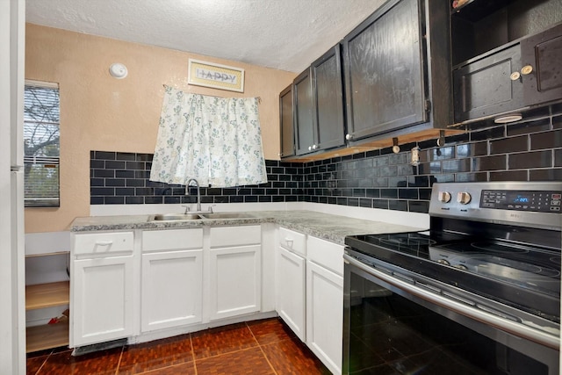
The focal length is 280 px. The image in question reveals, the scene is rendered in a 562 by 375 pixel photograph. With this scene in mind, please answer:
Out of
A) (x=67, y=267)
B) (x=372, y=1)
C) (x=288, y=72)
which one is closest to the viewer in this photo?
(x=372, y=1)

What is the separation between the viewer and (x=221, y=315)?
207cm

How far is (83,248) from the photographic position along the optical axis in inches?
68.2

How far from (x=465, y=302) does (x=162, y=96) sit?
2546 mm

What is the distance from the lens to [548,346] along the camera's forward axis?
61 cm

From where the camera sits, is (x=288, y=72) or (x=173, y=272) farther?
(x=288, y=72)

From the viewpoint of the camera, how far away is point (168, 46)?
2414 mm

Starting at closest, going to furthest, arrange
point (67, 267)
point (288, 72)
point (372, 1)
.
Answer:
point (372, 1)
point (67, 267)
point (288, 72)

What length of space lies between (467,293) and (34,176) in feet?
8.89

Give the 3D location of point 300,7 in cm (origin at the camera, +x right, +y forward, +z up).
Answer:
(13, 189, 121)

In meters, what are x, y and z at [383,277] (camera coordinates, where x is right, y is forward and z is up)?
(0.39, 1.07, -0.34)

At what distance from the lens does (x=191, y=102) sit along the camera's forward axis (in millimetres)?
2512

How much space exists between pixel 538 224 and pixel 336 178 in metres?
1.55

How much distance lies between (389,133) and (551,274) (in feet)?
2.97

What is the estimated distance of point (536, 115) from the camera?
1.11m

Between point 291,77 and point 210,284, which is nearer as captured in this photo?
point 210,284

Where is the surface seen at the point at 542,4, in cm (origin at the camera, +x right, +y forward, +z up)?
(105, 113, 73)

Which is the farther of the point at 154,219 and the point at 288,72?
the point at 288,72

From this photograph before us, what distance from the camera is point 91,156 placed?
2.24 meters

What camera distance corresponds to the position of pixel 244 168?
8.82 ft

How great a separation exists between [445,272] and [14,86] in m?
1.19

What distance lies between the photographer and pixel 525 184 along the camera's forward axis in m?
1.06

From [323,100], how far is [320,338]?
157cm
